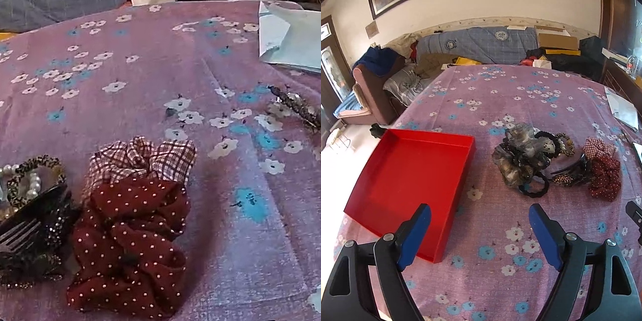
- line length the dark red dotted scrunchie at (132, 246) to pixel (216, 142): 14 cm.
- line length the small hair clip at (297, 106) to the dark hair comb at (16, 231): 28 cm.
- line length the checked scrunchie at (138, 159) to pixel (39, 307): 13 cm.
- line length pixel (103, 74) to pixel (288, 119): 24 cm.
- line length pixel (3, 11) to pixel (286, 294): 177 cm.
